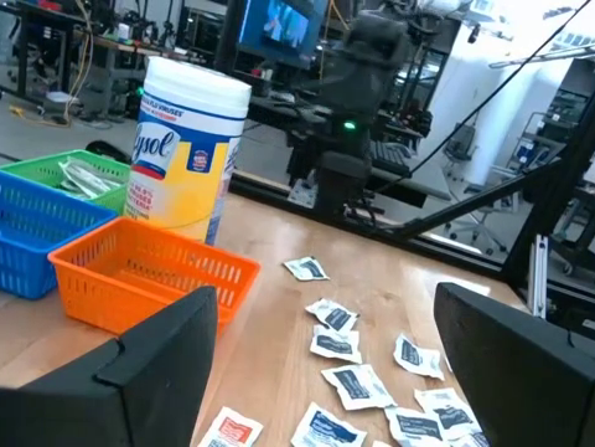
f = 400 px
**Which is farther out, the spot at (x=229, y=212) or the spot at (x=398, y=147)?**
The spot at (x=398, y=147)

**Please tell me the depth of the spot at (x=269, y=227) as seen from the camera. Use centimetres.**
64.8 cm

**At what distance from the camera does the spot at (x=148, y=134) appear? Use centimetres.**
38.0 cm

**How far away does the spot at (x=469, y=299) sit from the point where this was shot? Use centimetres.**
9.1 cm

**What is the range offset of the spot at (x=10, y=253) behind the spot at (x=496, y=330)? Use centimetres.**
22.6 cm

**Please determine how far apart the spot at (x=469, y=299) and the spot at (x=229, y=212) are. Use centimetres.**
59.0 cm

**What's the distance between the spot at (x=496, y=330) and the spot at (x=148, y=134)? Use centimetres.**
36.7 cm

